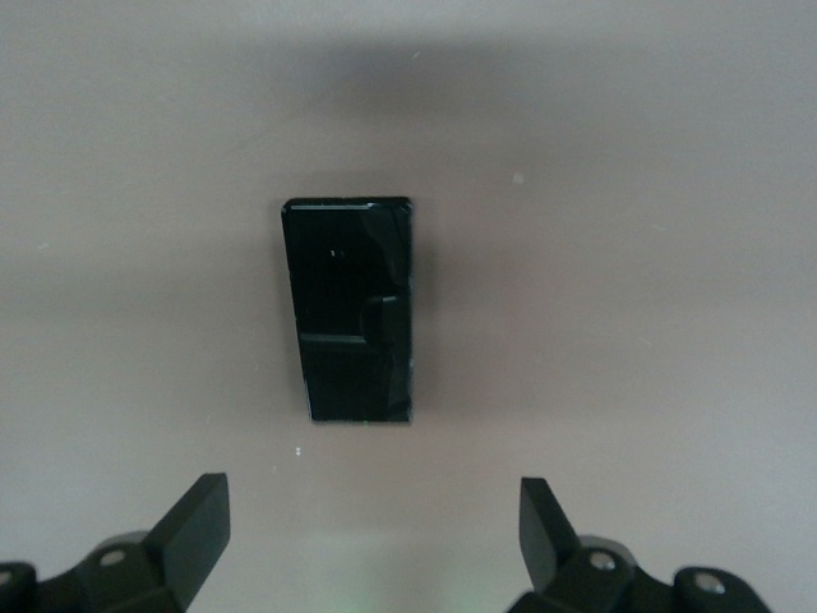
Point to a phone, then give the depth in metres.
=> (349, 310), 0.30 meters
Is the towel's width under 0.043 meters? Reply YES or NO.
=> I don't see the towel anywhere in the frame.
